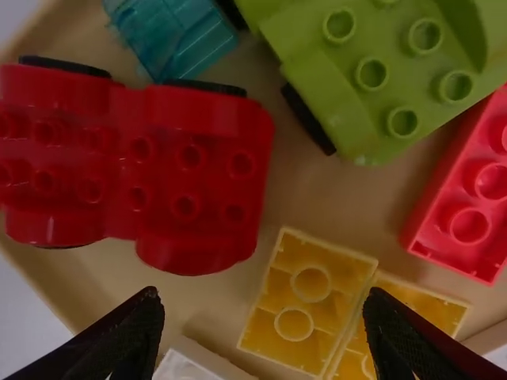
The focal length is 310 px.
To be level with the yellow blocks seen at [305, 305], the gripper must still advance 7 millimeters.
Viewed through the wrist-mounted camera, the yellow blocks seen at [305, 305] are displaced vertically from the gripper's boresight by 7 millimeters down.
To line the gripper up with the yellow blocks seen at [305, 305], it needs to move 15 millimeters to the right.
